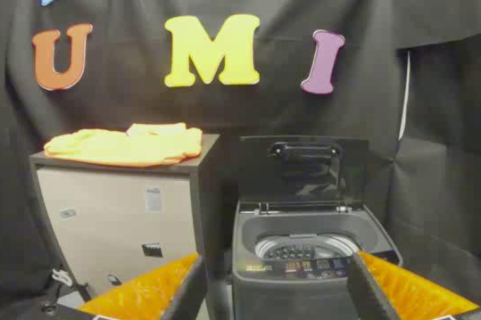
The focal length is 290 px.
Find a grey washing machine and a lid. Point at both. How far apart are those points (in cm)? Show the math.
Grey washing machine: pixel (307, 224), depth ≈ 75.9 cm
Lid: pixel (303, 170), depth ≈ 76.4 cm
Offset across the image ≈ 17.0 cm
Depth offset = 76.4 - 75.9 = 0.5 cm
Distance = sqrt(offset across the image^2 + depth offset^2) = sqrt(17.0^2 + 0.5^2) = 17.0 cm
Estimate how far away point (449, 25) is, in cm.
73.1
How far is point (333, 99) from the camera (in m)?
1.158
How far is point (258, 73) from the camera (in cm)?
103.8
